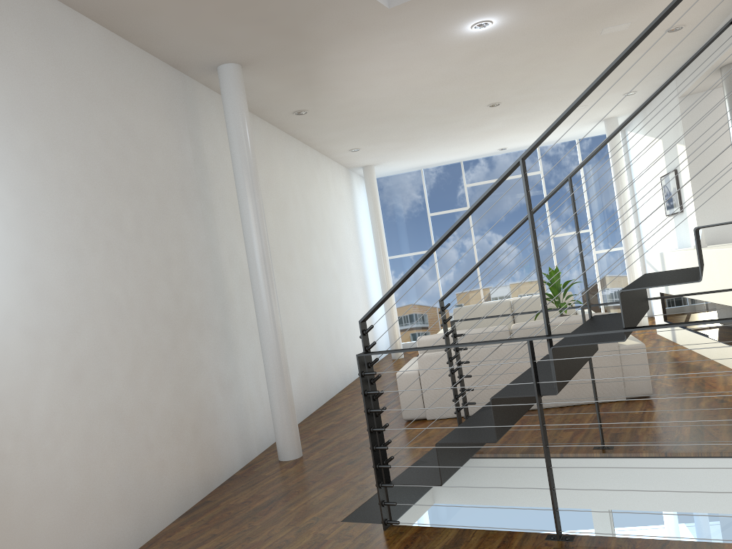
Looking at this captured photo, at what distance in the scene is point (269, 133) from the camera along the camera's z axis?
5.17m

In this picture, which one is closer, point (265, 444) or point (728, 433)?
point (728, 433)

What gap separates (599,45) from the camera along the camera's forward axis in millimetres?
4523

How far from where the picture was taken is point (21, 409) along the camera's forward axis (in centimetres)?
222

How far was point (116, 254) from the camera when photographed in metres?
2.90

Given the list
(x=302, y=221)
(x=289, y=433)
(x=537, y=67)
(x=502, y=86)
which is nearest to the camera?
(x=289, y=433)

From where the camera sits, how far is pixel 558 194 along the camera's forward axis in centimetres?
832

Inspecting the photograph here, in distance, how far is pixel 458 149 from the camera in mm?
7607

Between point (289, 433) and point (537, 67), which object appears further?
point (537, 67)

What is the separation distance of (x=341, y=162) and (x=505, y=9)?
3865mm

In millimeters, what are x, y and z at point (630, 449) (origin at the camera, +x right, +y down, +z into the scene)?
(1270, 759, 3040)

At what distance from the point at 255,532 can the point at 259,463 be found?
115 cm

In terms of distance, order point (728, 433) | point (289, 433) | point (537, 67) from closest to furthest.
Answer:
point (728, 433) → point (289, 433) → point (537, 67)

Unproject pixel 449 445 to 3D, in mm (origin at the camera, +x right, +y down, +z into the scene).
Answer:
(335, 623, 2552)

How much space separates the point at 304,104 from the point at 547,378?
3.15 m

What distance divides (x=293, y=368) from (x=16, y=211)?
282 centimetres

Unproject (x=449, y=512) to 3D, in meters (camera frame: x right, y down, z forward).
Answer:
(1.15, 3.03, 8.67)

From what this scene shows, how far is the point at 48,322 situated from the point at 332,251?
4208 millimetres

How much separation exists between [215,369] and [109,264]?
3.43 ft

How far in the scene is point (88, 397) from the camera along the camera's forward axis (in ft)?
8.44

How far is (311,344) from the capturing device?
542 centimetres

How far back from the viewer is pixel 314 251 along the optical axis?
5899 mm

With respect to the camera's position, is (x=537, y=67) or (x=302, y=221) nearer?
(x=537, y=67)
